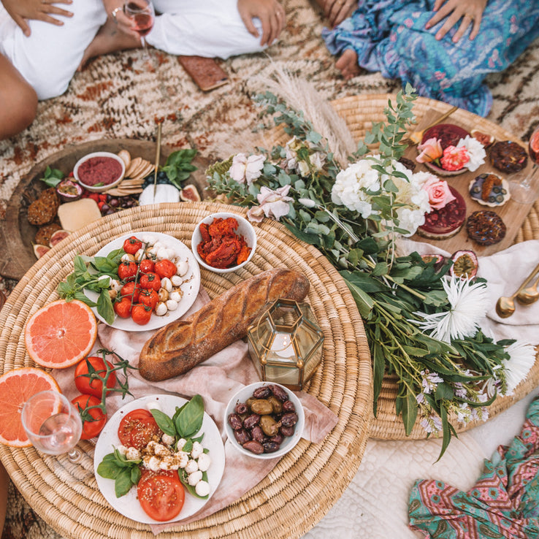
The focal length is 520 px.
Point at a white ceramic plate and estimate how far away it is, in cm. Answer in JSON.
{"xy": [131, 496], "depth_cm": 72.9}
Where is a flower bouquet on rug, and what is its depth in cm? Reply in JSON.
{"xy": [370, 262], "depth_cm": 92.2}
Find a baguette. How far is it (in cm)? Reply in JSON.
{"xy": [217, 324], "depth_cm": 80.5}
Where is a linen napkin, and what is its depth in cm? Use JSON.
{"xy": [216, 403], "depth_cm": 78.1}
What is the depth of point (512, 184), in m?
1.12
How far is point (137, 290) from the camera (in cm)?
85.7
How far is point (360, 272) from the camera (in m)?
0.92
